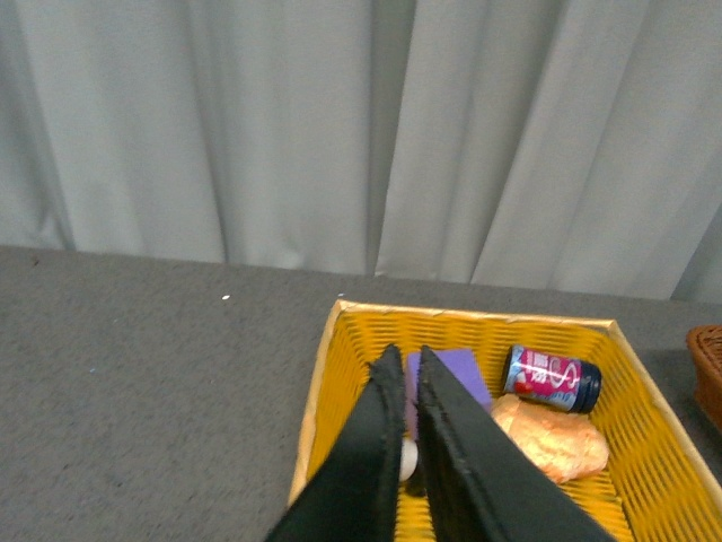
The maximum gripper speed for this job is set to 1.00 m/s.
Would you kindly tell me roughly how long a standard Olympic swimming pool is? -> About 50 metres.
Where along the depth axis is the yellow basket located at (328, 372), counting from the camera in m? -> I'd estimate 0.386 m.
How far does the camera sit from point (484, 146) in m? -> The depth is 0.483 m.
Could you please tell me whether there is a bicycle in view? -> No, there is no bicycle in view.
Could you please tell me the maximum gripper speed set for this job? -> The maximum gripper speed is set to 1.00 m/s.
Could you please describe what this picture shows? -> A dark gripper reaches over a yellow bin holding a few items, including a can and a purple object, on a dark grey speckled surface with a pale curtain behind it.
